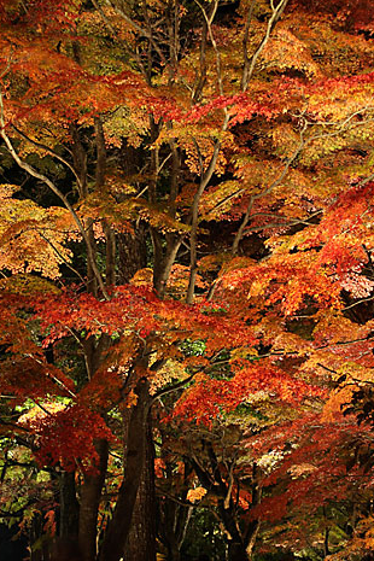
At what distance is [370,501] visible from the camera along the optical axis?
50.7 feet

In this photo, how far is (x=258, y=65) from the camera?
1165 centimetres

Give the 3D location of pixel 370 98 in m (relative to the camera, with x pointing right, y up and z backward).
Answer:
(2.45, 2.43, -9.24)

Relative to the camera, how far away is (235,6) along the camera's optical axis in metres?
15.2

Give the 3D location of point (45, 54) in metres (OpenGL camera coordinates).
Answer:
(-2.00, 3.18, -9.47)

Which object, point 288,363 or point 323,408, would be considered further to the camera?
point 288,363

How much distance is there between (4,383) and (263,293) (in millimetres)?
4210

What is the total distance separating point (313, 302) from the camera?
17536mm

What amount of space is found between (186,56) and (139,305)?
545 cm

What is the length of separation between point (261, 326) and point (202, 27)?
5563mm

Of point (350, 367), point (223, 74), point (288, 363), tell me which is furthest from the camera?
point (288, 363)

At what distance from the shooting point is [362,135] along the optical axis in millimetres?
10675

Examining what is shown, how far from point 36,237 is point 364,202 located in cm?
576

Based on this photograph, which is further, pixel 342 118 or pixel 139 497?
pixel 139 497

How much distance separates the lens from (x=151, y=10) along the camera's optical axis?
41.7 feet

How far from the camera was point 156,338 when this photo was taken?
10.1 m

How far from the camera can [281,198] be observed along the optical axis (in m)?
12.2

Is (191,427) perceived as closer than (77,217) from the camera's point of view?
No

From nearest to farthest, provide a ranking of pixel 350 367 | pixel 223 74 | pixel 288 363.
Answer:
pixel 350 367 → pixel 223 74 → pixel 288 363

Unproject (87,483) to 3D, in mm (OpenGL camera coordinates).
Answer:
(-1598, -3250, -10839)

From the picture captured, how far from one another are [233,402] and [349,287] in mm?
3485

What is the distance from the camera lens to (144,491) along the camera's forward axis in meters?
12.3

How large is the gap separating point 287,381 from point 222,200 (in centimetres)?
338
